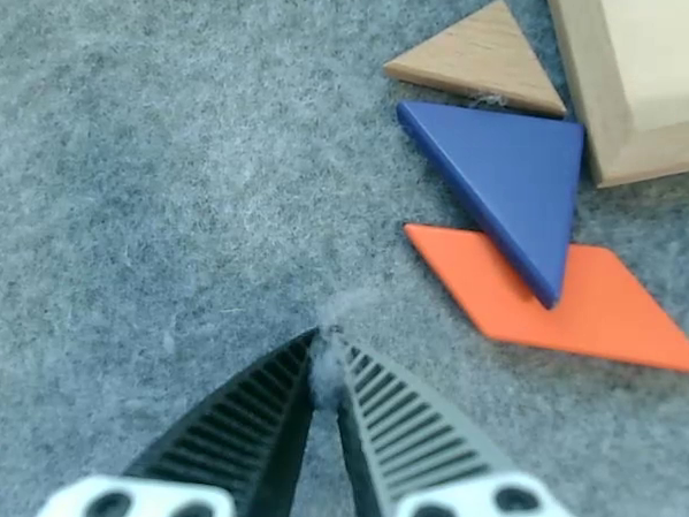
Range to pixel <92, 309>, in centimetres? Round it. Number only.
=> 16
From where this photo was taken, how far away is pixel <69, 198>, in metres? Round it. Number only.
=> 0.17
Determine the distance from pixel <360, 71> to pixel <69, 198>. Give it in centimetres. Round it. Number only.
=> 10
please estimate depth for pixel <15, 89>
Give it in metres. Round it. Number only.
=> 0.18
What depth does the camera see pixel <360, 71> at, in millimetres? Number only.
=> 149
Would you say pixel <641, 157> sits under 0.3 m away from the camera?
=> yes
